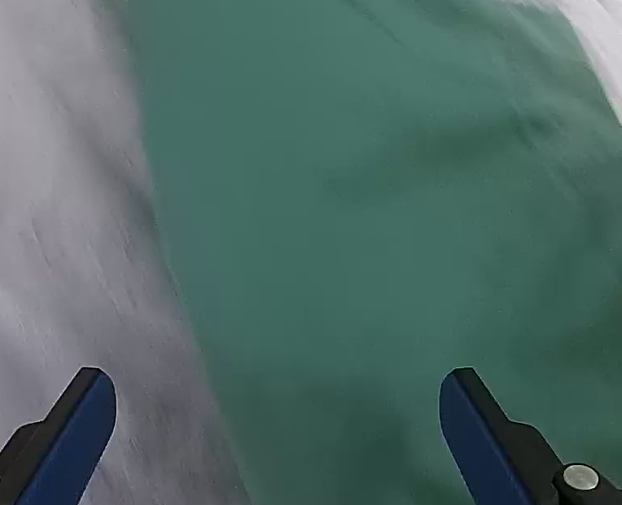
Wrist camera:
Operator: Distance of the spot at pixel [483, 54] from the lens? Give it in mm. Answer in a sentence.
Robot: The depth of the spot at pixel [483, 54] is 219 mm.
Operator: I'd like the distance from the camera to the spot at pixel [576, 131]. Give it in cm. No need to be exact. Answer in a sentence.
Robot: In this image, the depth of the spot at pixel [576, 131] is roughly 23 cm.
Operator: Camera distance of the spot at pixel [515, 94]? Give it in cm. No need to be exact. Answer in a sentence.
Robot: The spot at pixel [515, 94] has a depth from the camera of 22 cm.
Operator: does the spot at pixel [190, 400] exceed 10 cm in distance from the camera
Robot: Yes
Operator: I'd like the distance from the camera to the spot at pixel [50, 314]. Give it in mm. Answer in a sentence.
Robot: In camera coordinates, the spot at pixel [50, 314] has a depth of 169 mm.
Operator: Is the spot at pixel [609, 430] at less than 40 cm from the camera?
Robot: Yes
